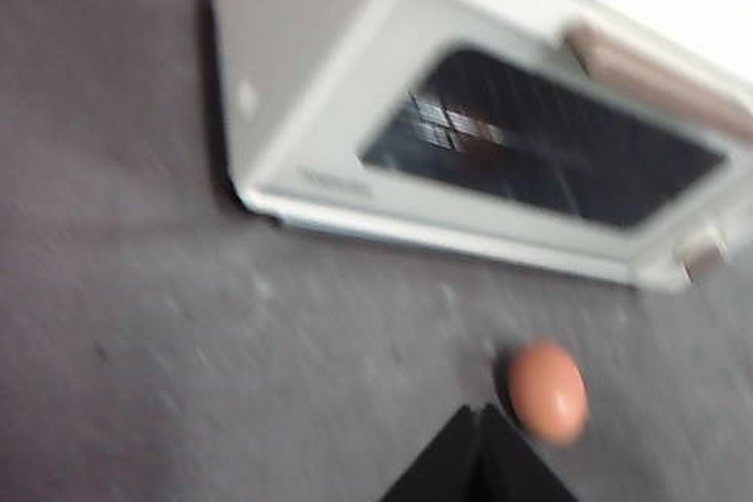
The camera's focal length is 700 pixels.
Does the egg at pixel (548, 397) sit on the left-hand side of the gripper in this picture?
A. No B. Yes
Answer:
A
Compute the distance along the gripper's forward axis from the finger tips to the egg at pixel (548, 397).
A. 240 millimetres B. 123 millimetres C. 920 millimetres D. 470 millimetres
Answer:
A
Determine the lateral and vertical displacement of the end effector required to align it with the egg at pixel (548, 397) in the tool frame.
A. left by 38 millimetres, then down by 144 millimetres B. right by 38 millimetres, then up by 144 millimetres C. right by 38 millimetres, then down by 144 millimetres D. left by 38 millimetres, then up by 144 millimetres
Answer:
C
